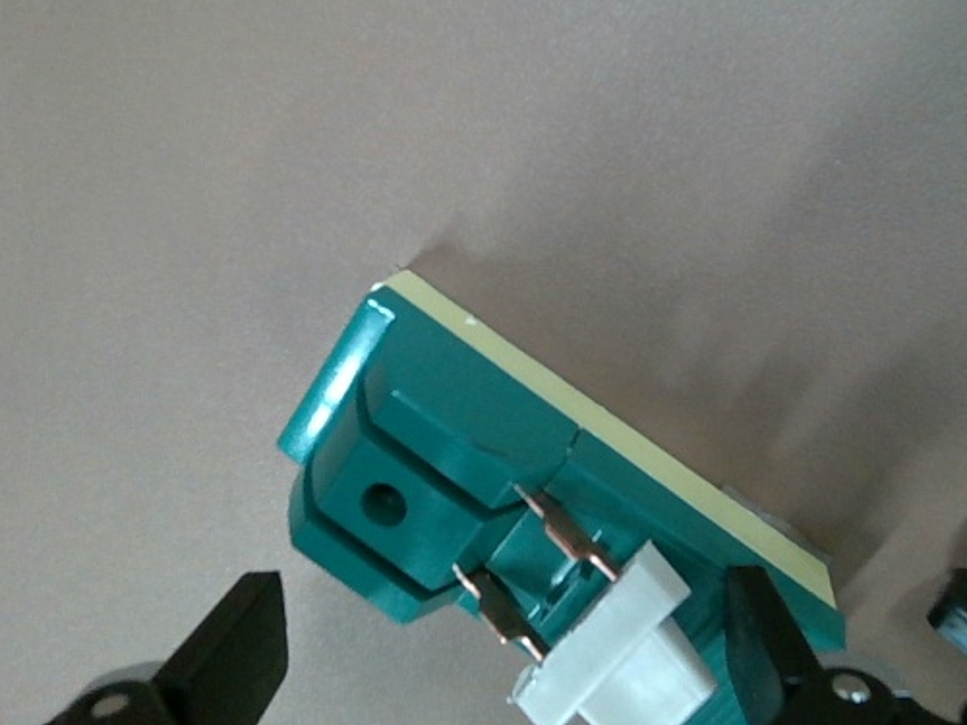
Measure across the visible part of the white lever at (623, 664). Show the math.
Actual size ~ 2.4 cm
Opposite edges: (579, 622), (683, 722)
Apparent size = sqrt((683 - 579)**2 + (722 - 622)**2) = 144 px
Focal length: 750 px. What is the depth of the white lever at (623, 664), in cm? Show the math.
Distance = focal length * actual size / apparent size = 750 * 2.4 / 144 = 12.5 cm
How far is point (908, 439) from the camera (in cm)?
16.1
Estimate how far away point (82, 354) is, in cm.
19.6
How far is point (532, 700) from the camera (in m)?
0.13
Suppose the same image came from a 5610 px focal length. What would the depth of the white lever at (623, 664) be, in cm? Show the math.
Distance = focal length * actual size / apparent size = 5610 * 2.4 / 144 = 93.5 cm
